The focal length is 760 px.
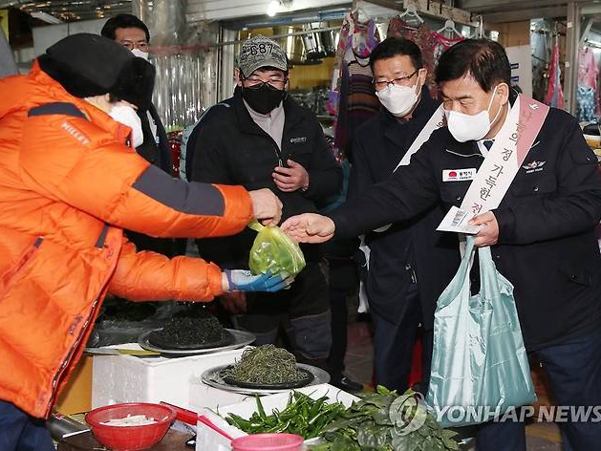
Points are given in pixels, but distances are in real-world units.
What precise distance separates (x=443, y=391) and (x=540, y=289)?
0.54 metres

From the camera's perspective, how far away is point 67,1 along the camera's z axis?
6.88 metres

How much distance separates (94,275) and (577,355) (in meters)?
1.73

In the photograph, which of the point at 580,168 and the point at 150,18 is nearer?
the point at 580,168

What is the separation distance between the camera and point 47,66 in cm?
204

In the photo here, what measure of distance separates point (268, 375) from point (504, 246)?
0.97 m

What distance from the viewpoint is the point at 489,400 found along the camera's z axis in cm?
252

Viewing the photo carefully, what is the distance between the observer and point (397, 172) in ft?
10.3

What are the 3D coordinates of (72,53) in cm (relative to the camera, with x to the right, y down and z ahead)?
(-61, -46, 202)

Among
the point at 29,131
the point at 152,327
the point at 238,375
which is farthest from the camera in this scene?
the point at 152,327

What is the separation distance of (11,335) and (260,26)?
18.3 ft

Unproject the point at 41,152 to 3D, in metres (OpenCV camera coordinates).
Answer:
(-0.66, -0.19, 1.94)

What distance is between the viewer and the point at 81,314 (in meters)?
2.01

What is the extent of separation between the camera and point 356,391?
4.78m

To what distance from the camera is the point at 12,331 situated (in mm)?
1942

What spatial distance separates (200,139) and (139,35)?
0.65 m

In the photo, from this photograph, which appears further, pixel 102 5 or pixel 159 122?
pixel 102 5

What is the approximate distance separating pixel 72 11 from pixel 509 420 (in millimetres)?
5762

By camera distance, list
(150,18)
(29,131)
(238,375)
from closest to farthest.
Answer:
1. (29,131)
2. (238,375)
3. (150,18)

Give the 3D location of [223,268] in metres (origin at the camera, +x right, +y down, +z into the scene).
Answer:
(-0.38, 0.21, 3.76)

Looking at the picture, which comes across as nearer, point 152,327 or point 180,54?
point 152,327

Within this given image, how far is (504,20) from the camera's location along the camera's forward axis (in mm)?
7031

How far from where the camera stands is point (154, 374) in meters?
2.59
